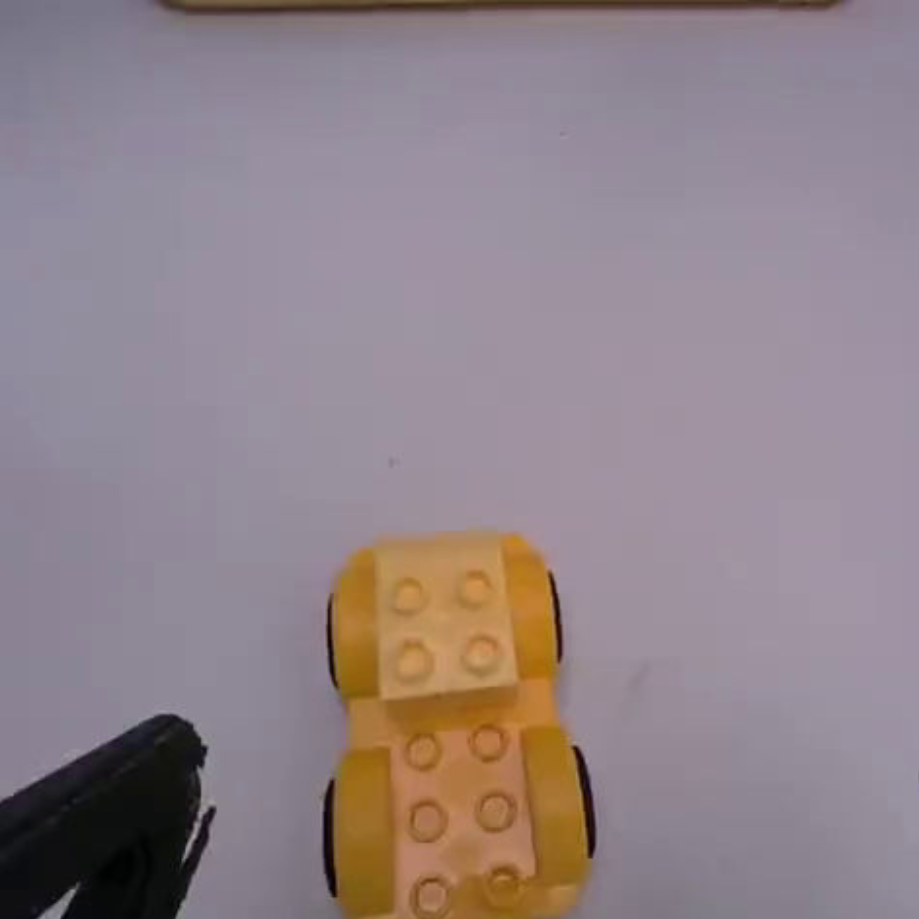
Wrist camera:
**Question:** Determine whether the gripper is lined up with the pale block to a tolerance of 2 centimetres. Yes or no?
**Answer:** no

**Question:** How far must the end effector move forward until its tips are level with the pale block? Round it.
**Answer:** approx. 8 centimetres

